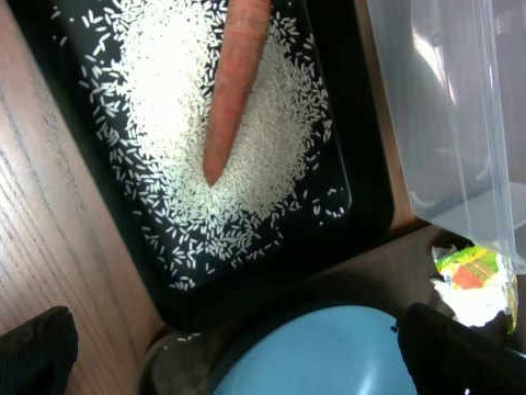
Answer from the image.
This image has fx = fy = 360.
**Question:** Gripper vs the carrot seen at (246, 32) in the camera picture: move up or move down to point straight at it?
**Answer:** Up.

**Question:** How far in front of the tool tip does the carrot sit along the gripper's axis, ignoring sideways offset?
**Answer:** 0.17 m.

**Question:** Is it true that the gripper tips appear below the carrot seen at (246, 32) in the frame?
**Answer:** Yes.

